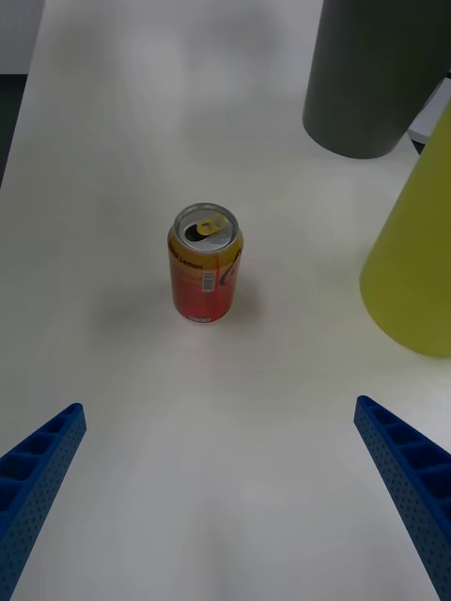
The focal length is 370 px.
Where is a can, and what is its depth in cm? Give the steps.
Position in the image: (206, 264)
Edge pixels: (169, 262), (239, 262)
Span in pixels = 239 - 169 = 70 px
Real span: about 6.0 cm
Depth = focal length * real span / span in pixels = 370 * 6.0 / 70 = 31.7 cm
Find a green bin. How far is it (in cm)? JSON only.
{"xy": [413, 264], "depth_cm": 33.4}
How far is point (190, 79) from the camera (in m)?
0.624
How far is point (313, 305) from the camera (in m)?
0.420
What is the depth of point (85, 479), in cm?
30.9
